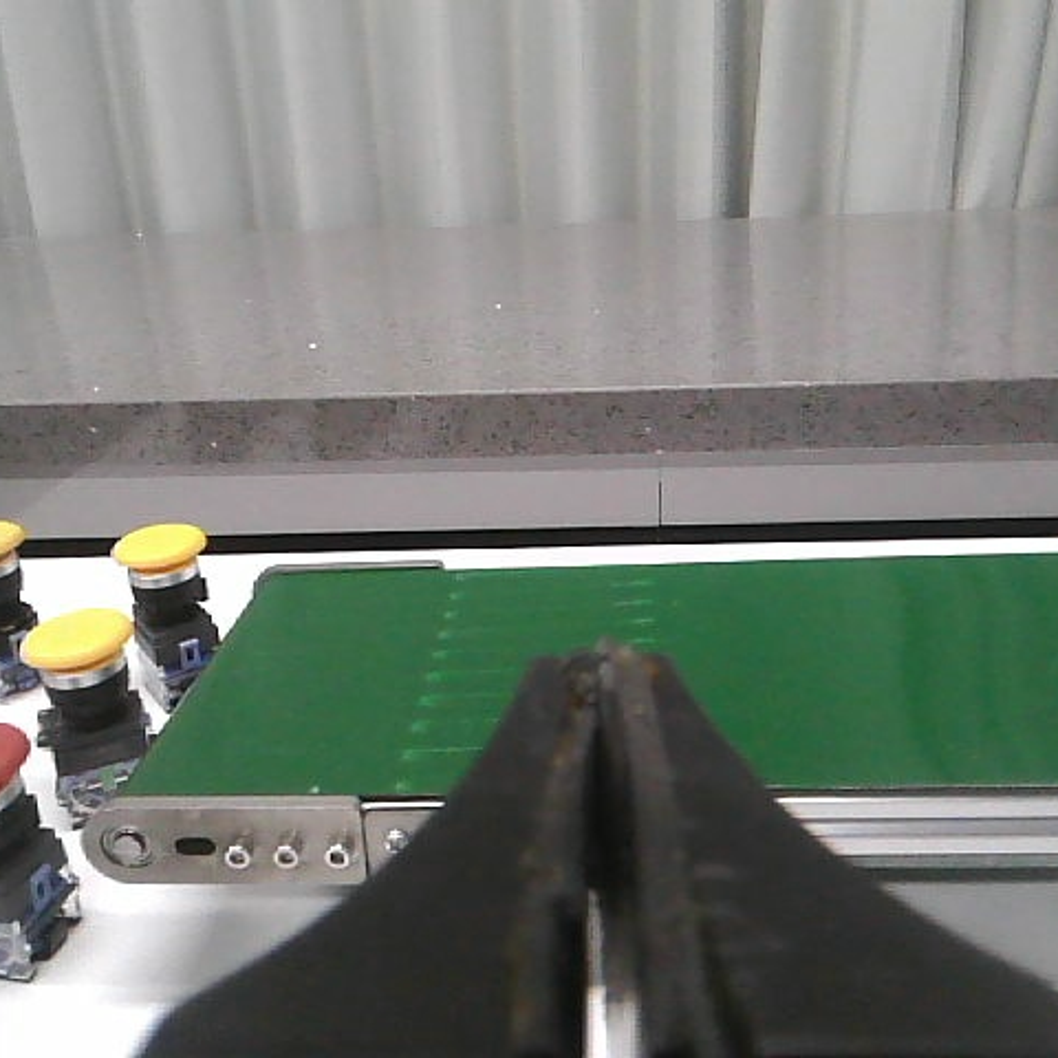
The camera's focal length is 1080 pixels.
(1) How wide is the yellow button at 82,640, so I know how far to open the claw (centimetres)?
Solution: 3.5
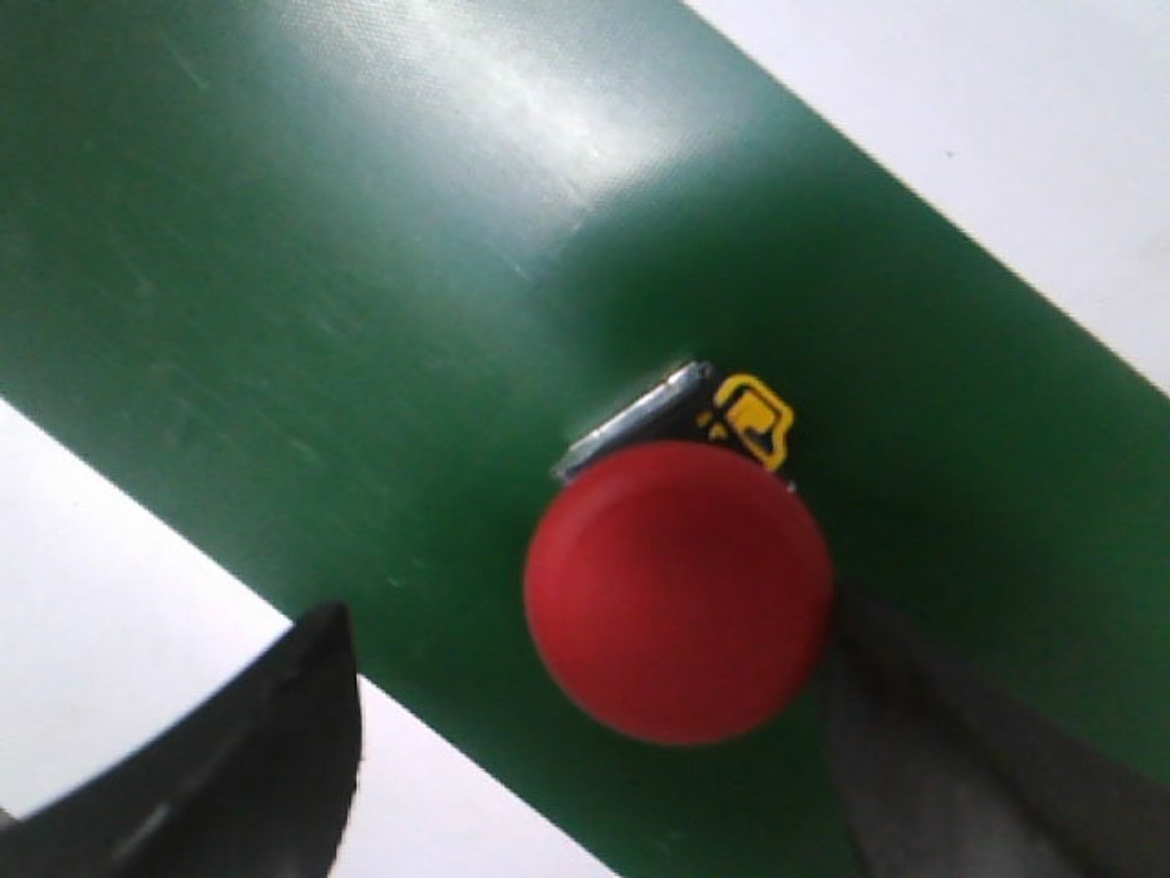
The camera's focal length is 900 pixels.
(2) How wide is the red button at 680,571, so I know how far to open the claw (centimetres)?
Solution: 3.9
